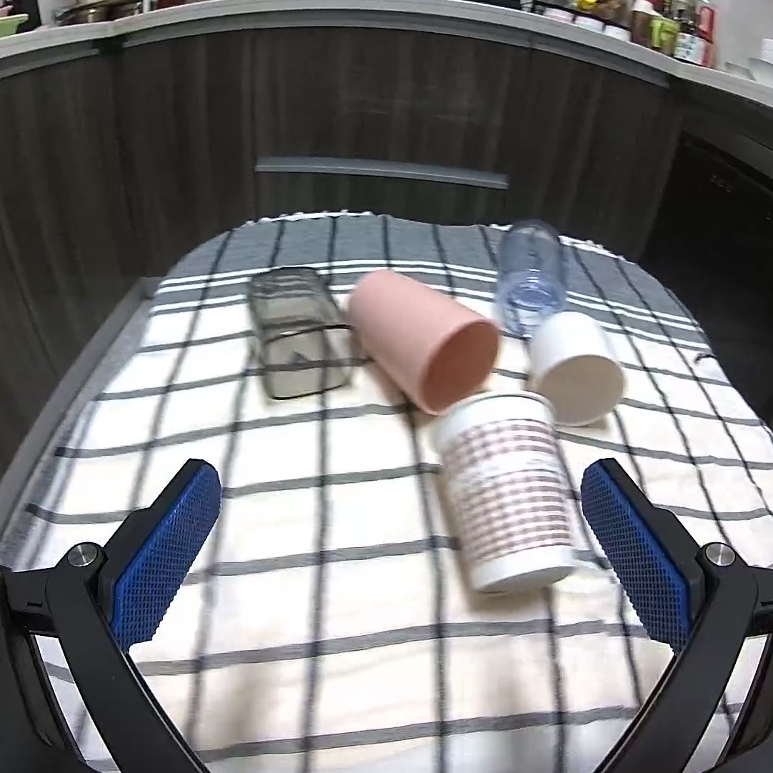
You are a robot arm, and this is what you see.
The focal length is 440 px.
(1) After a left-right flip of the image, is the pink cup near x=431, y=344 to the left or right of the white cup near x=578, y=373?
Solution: right
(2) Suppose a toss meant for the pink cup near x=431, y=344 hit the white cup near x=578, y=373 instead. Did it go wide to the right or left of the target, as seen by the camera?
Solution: right
